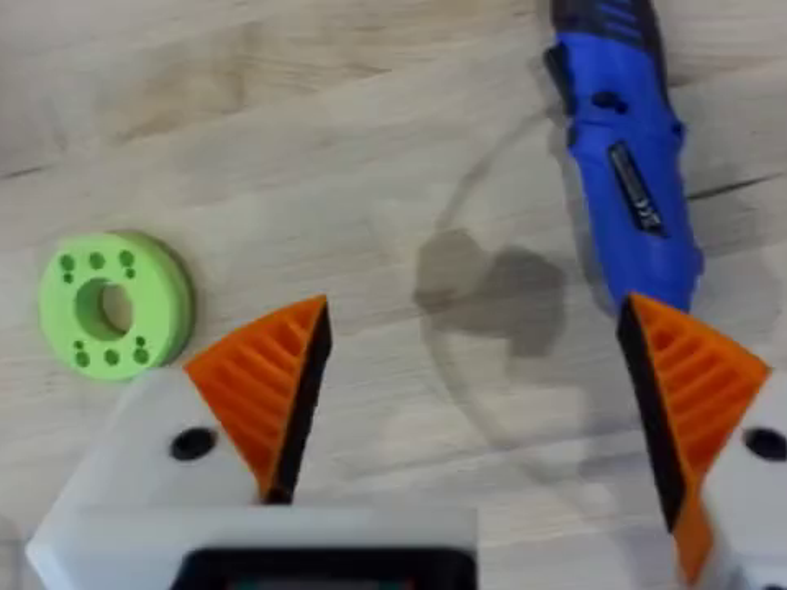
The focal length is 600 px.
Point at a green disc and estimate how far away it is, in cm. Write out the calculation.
Position in the image: (102, 263)
Opposite edges: (40, 306), (192, 306)
Span in pixels = 192 − 40 = 152 px
True span ≈ 9.1 cm
Distance from the camera = focal length × true span / span in pixels = 600 × 9.1 / 152 = 35.9 cm
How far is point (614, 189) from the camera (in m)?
0.28
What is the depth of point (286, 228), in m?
0.35
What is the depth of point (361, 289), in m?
0.35
